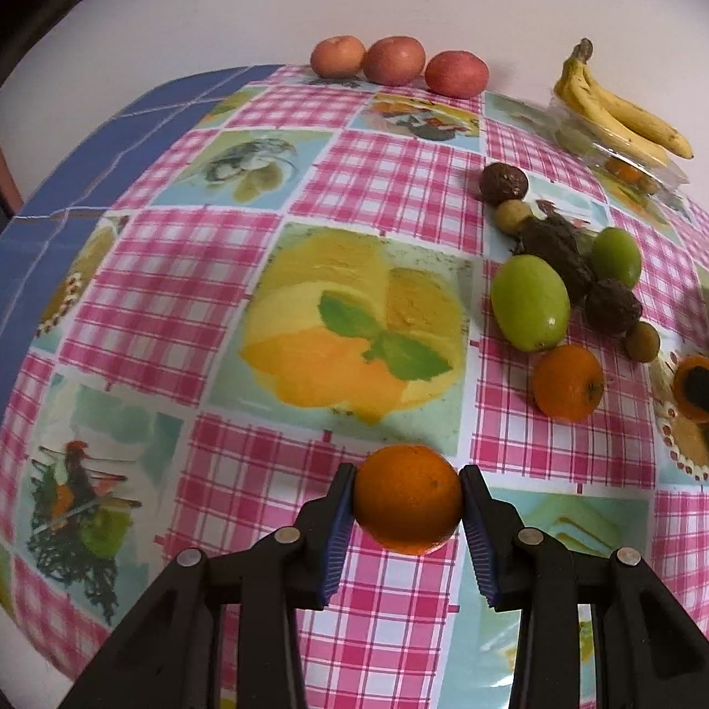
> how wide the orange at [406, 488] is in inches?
1.4 inches
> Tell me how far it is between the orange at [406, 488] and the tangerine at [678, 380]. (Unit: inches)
5.2 inches
